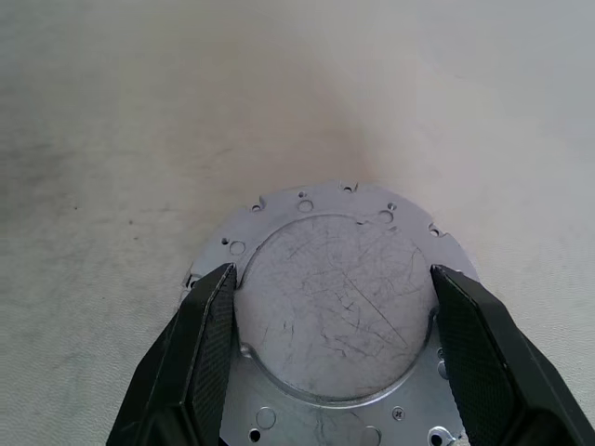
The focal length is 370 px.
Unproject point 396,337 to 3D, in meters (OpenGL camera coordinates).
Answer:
(0.025, -0.028, -0.089)

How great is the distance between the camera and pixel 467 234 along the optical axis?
140 millimetres

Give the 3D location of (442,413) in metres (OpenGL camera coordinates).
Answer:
(0.035, -0.045, -0.085)

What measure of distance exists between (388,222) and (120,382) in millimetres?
89

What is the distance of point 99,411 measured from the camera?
0.098 m

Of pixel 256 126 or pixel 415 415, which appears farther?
pixel 256 126

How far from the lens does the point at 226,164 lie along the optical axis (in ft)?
0.513

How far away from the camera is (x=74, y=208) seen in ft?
0.454

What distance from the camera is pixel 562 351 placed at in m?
0.115

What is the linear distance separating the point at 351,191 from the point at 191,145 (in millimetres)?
83

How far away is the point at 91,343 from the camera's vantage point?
0.108 m

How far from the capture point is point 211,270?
0.336ft

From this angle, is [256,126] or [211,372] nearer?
[211,372]

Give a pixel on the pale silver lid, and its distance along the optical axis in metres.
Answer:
[338,310], 0.092 metres

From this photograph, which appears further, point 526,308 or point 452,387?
point 526,308

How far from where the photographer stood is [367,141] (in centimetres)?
16.8

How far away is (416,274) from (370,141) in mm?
88

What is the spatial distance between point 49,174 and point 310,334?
0.127 metres
